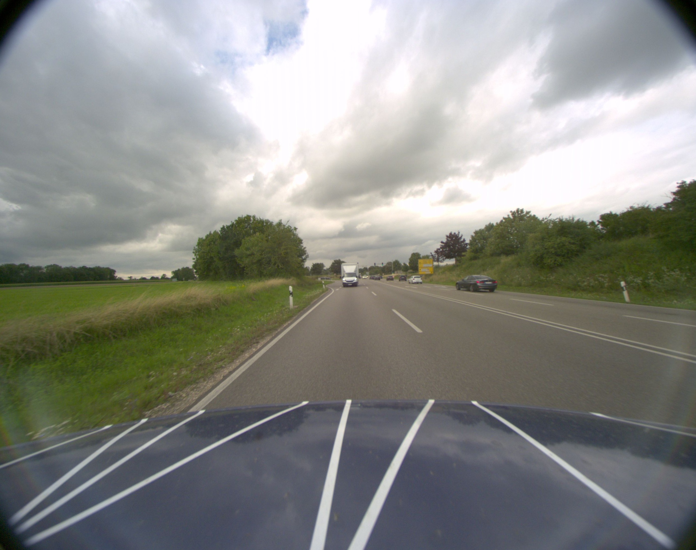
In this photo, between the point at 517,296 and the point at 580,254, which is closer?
the point at 517,296

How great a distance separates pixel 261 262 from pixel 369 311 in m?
25.3

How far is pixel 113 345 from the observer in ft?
19.1

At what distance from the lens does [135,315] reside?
6.64 m

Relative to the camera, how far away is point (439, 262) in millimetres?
71592

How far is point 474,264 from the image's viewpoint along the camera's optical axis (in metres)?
41.4

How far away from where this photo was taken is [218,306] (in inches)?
409

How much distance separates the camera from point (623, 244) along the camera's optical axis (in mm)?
19295

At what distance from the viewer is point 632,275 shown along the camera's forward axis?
15.3 metres

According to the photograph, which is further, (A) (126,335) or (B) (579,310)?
(B) (579,310)

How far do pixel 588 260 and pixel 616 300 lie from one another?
6.69 m

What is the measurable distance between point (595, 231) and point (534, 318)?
21.0 m

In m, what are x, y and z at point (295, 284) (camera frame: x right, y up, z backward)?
(-5.83, -0.73, -26.28)

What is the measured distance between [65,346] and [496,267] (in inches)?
1534

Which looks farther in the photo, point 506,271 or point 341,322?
point 506,271

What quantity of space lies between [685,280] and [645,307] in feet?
14.0

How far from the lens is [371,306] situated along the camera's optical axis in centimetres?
1219

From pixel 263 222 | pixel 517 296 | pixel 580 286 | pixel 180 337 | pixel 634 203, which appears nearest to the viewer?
pixel 180 337

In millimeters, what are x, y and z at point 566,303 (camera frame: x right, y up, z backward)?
(11384, -1341, -12827)

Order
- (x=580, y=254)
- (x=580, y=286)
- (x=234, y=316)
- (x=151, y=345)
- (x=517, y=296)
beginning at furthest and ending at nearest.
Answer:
(x=580, y=254)
(x=580, y=286)
(x=517, y=296)
(x=234, y=316)
(x=151, y=345)

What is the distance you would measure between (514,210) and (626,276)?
28.0 m

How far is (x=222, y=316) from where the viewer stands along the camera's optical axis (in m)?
9.80

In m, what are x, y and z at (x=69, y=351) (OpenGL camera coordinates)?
(-5.54, -1.47, -4.85)
